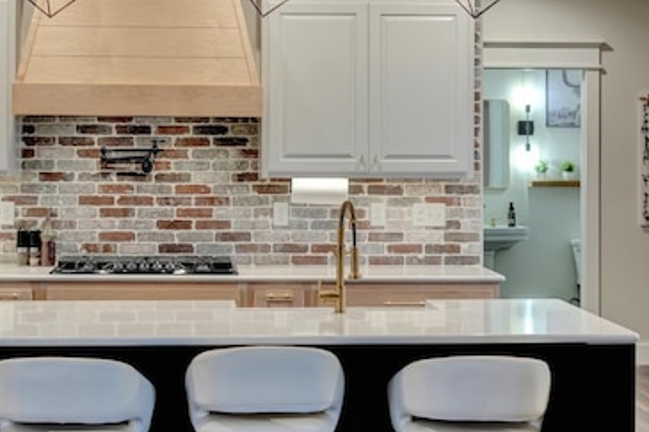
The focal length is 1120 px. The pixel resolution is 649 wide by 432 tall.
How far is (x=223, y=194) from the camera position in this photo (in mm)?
5744

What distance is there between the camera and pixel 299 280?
17.0ft

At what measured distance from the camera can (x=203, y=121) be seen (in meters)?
5.72

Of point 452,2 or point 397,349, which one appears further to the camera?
point 452,2

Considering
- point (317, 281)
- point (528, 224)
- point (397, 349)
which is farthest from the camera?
point (528, 224)

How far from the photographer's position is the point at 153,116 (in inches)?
220

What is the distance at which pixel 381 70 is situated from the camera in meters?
5.47

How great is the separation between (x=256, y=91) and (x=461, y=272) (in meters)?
1.33

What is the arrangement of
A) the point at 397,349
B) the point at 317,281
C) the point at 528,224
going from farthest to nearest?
the point at 528,224
the point at 317,281
the point at 397,349

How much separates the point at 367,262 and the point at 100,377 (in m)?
2.81

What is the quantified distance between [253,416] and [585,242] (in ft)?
16.3

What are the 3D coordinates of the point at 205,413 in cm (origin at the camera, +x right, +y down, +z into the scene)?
(-35, 58, 328)

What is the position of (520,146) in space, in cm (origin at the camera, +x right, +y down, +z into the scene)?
(164, -58, 955)

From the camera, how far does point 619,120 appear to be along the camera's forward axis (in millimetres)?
7839

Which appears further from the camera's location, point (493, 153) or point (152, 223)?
point (493, 153)

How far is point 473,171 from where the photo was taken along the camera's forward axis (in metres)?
5.73

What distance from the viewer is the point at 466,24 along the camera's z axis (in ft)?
18.1

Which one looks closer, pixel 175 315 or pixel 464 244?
pixel 175 315

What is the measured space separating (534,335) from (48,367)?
1.47 metres

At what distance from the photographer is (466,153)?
5.54 metres

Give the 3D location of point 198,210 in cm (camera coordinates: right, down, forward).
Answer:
(-65, -3, 573)

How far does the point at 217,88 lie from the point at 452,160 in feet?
3.96

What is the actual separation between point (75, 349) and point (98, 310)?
43 centimetres
